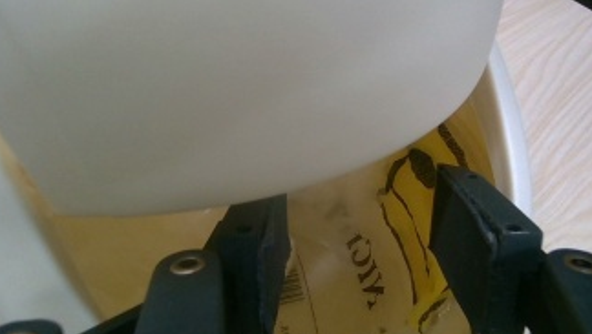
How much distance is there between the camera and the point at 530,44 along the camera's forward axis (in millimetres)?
367

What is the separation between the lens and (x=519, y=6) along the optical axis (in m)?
0.404

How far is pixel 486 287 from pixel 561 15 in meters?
0.443

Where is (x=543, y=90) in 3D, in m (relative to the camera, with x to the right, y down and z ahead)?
(0.216, -0.067, 0.331)

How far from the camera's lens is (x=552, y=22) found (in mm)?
388

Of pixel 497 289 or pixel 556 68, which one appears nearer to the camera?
pixel 497 289

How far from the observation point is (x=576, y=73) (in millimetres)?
344

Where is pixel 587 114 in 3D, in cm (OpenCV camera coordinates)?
(24.5, -4.5, 31.6)

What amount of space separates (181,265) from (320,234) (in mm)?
168

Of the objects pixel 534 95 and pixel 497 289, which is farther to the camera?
pixel 534 95

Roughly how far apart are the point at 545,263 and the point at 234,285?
2.20 inches

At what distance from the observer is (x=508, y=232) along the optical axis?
0.228 feet

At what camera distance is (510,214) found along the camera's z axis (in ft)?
0.246

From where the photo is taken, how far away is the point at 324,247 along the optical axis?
23.1 centimetres

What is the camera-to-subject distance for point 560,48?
36.4 centimetres

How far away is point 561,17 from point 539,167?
0.215 meters

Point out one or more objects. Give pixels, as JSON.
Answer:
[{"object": "clear plastic bag", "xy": [366, 254]}, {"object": "dome", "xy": [211, 62]}]
